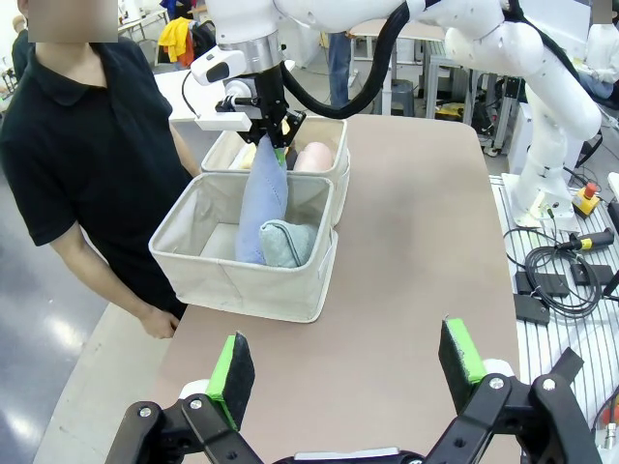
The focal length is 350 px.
(1) Is the gap between the camera and the point at [136, 262] smaller than 100 cm? Return a boolean.
Solution: true
(2) Tell me the distance from the camera to the pink roll seen at [314, 158]. Tell me briefly.
Solution: That's 77.0 cm.
(3) What distance separates the point at [38, 161] from the camera? Tell me briefly.
Solution: It's about 46.5 cm away.
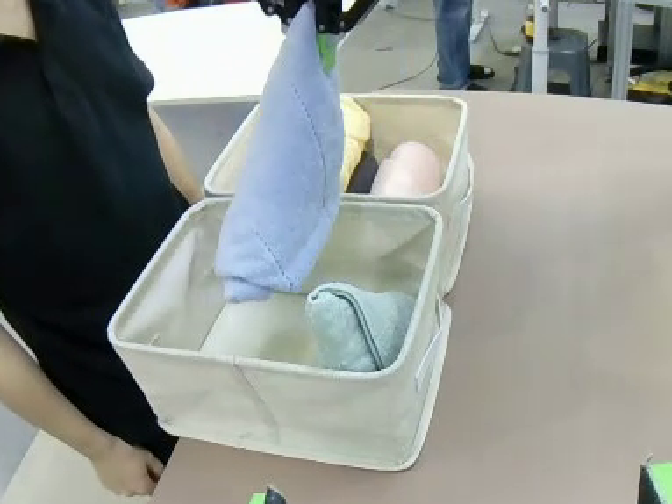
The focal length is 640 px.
(4) Is the gap between the camera and the bare table seen at [576, 413] smaller than 30 cm? Return a boolean.
Solution: false
(5) Tell me the distance from the camera to the pink towel seen at [404, 171]. Tell me briefly.
Solution: That's 77.7 cm.
(6) What distance separates the point at [602, 216] from the camera? Tell me briefly.
Solution: It's about 78.2 cm away.
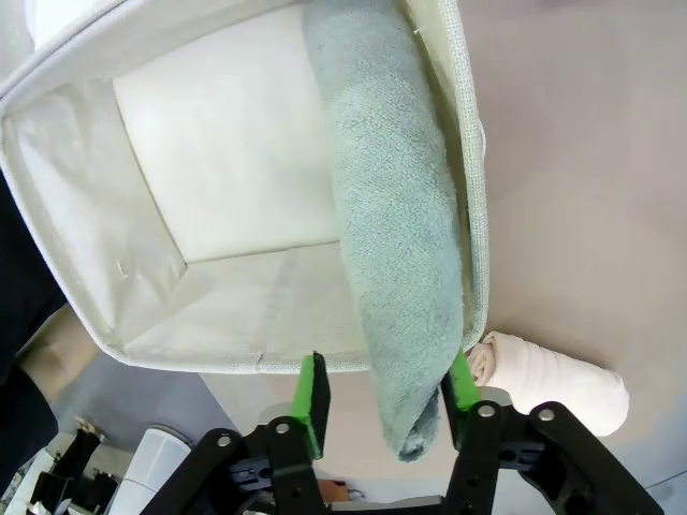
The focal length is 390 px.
(7) Is the gap between the camera and the point at [662, 174] smaller than 20 cm? Return a boolean.
Solution: false
(8) Tell me the distance from the camera to the point at [466, 63]. Tell me briefly.
Solution: That's 12.5 cm.
(9) What distance separates the point at [217, 310] from the camera? Tell me briefly.
Solution: It's about 28.9 cm away.
